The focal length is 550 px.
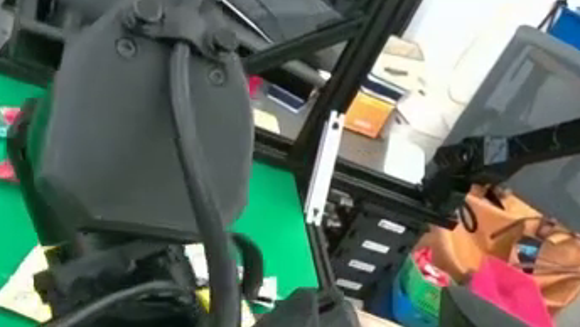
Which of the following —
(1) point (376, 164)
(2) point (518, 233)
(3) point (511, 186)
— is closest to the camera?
(1) point (376, 164)

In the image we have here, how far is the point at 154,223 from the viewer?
0.515ft

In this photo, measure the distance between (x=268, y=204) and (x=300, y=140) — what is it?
12.4 centimetres

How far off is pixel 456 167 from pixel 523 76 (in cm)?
46.8

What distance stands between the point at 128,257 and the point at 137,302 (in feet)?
0.06

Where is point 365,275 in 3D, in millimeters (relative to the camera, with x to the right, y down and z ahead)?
(122, 182, 873)

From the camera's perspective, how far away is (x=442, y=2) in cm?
308.7

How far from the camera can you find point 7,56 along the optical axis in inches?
25.91

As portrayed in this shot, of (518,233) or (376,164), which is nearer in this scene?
(376,164)

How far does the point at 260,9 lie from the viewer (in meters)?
1.05

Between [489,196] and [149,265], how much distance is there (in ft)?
3.82

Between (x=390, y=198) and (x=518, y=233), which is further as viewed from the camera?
(x=518, y=233)

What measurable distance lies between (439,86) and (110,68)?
3.27 m

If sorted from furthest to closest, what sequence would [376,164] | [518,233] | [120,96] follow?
[518,233], [376,164], [120,96]

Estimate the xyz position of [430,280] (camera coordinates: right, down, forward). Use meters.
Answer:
(0.279, 0.232, 1.057)

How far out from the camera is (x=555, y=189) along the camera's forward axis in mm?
1322

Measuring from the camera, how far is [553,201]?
131.5 cm

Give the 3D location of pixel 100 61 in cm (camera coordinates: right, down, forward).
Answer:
(-5.2, -2.8, 15.5)

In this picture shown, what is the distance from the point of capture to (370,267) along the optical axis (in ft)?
2.83

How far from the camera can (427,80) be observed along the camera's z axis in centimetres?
324.9

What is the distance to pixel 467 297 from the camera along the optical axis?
0.307 ft

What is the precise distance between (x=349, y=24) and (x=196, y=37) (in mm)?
528
